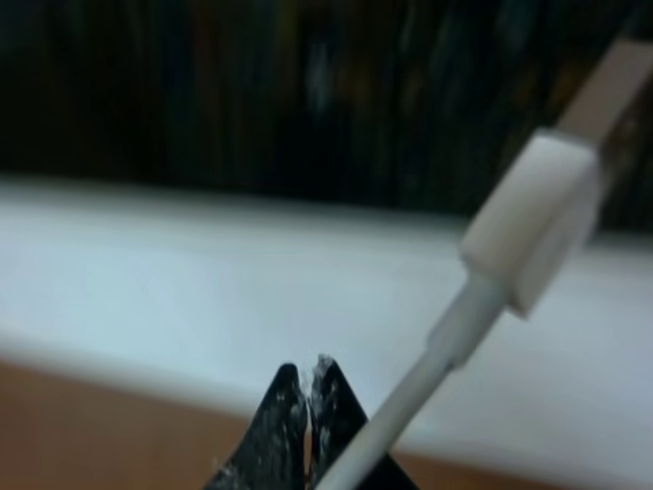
closer to camera (the spot at pixel (56, 225) vs the spot at pixel (491, 37)) ... the spot at pixel (491, 37)
the spot at pixel (117, 433) farther than the spot at pixel (391, 98) by ... 0.292 m
depth to the spot at pixel (148, 134) ... 0.564 m
